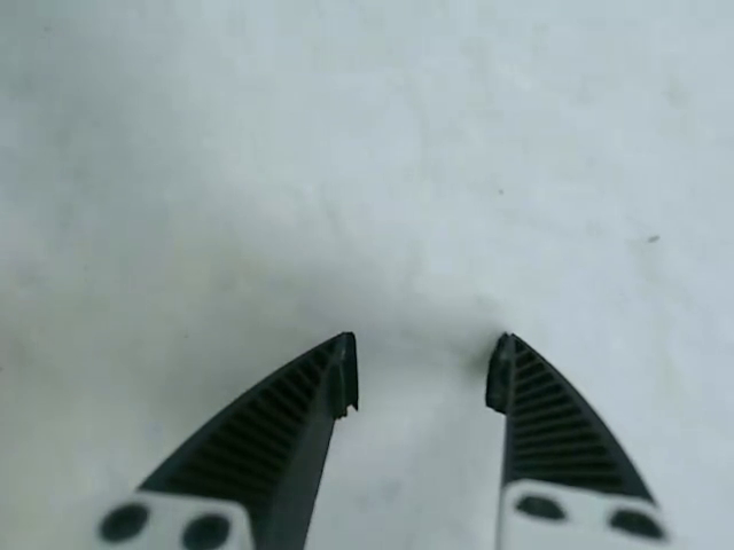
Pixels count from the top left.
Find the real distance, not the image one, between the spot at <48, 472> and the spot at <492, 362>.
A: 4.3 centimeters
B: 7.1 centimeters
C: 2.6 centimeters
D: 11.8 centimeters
D
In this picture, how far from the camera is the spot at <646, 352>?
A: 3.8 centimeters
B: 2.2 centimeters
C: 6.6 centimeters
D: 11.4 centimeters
D
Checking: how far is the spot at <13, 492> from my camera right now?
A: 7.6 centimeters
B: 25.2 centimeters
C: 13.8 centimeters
C
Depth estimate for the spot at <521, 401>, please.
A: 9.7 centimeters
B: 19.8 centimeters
A
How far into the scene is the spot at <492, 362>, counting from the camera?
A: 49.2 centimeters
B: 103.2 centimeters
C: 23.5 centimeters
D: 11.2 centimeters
D
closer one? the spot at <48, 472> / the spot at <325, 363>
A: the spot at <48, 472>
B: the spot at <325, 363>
B
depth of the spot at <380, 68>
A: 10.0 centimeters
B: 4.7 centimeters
A
